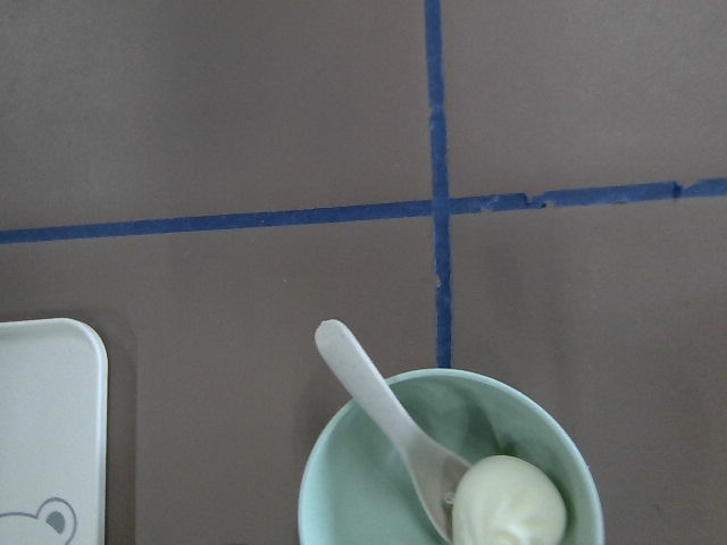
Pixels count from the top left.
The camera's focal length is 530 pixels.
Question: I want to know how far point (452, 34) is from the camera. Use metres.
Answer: Point (452, 34) sits about 0.327 m away.

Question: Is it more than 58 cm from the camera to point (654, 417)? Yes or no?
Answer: No.

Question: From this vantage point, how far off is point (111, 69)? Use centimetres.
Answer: Estimated at 38.3 cm.

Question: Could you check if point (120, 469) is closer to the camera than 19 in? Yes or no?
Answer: Yes.

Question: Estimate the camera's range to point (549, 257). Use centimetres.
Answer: I'd estimate 29.7 cm.

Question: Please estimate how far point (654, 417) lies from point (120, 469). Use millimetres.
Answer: The distance is about 321 mm.

